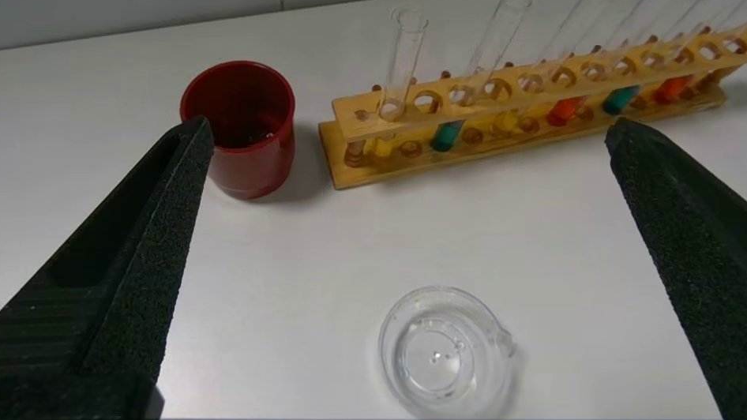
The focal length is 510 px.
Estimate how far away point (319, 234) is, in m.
0.420
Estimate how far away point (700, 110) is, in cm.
51.8
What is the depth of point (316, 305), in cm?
39.1
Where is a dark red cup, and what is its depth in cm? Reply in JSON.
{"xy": [240, 125], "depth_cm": 44.4}
